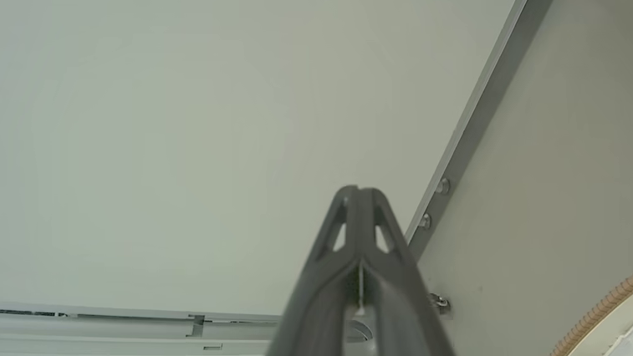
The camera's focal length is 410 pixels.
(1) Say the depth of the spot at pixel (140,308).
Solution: 33.8 in.
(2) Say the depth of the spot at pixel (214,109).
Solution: 25.2 in.
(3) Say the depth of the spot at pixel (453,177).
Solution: 32.5 in.
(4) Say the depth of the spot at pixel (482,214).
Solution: 28.3 in.
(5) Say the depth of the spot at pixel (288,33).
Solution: 23.2 in.
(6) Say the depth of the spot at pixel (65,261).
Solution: 29.8 in.
